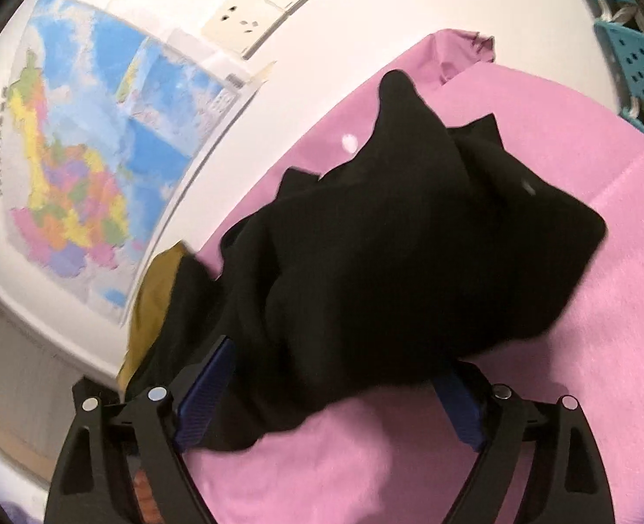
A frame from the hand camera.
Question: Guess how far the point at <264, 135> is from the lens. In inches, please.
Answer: 13.9

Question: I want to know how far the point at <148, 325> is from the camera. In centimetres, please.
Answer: 36.5

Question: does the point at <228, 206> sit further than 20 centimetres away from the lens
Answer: yes

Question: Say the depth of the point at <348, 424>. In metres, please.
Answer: 0.127

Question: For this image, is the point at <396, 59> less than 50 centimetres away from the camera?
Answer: yes

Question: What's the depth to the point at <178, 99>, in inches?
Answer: 11.7

